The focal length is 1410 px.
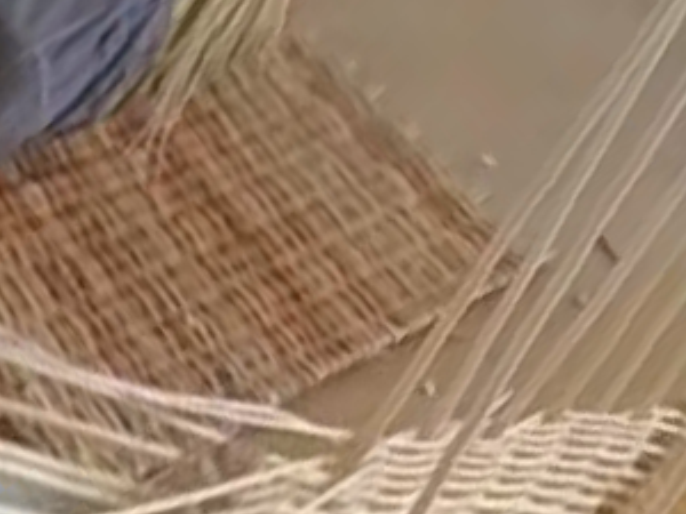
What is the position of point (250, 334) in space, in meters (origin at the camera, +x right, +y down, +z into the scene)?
(-0.078, 0.066, 1.191)

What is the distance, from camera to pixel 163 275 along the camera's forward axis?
1233mm

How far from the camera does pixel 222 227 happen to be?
4.180ft

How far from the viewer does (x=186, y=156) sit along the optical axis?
51.94 inches

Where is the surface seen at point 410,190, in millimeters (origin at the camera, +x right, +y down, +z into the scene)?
(62, -62, 1320)

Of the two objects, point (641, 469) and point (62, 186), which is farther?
point (62, 186)

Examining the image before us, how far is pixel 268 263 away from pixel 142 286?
113mm

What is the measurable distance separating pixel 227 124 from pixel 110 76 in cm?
12.0

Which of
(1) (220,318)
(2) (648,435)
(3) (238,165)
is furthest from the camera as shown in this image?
(3) (238,165)

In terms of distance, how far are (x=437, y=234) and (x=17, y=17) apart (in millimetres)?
443

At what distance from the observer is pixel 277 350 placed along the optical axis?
1.179 m

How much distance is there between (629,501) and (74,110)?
0.705m

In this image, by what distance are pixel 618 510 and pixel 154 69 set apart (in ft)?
2.394

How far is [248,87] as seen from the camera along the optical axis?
4.557 feet

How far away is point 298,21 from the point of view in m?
1.484

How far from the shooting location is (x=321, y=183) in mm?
1319

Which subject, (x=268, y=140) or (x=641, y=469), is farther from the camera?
(x=268, y=140)

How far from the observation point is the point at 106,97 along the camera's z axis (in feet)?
4.404

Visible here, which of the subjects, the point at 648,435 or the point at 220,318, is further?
the point at 220,318

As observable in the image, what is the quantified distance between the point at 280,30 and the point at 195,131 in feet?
0.595

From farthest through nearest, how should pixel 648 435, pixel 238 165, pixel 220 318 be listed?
1. pixel 238 165
2. pixel 220 318
3. pixel 648 435

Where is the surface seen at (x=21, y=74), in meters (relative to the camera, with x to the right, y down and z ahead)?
(-0.289, -0.165, 1.266)

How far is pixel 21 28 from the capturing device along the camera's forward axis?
130.8 centimetres
